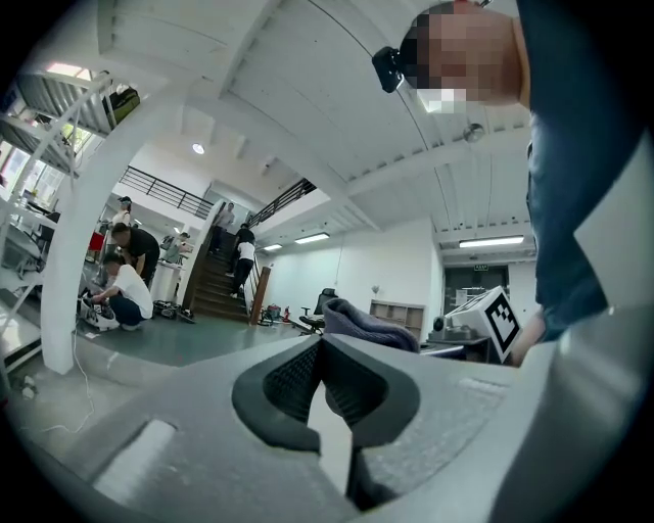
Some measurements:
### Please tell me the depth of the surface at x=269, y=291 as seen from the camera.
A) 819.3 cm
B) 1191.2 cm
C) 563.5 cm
C) 563.5 cm

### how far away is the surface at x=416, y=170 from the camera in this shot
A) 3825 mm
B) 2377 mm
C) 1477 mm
C) 1477 mm

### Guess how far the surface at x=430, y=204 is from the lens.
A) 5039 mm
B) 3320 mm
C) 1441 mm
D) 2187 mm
D) 2187 mm

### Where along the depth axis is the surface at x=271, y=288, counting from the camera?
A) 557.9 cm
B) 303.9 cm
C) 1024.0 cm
A) 557.9 cm

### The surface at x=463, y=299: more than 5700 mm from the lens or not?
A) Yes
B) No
B) No

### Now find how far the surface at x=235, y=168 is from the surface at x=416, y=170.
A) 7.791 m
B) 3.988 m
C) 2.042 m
A) 7.791 m

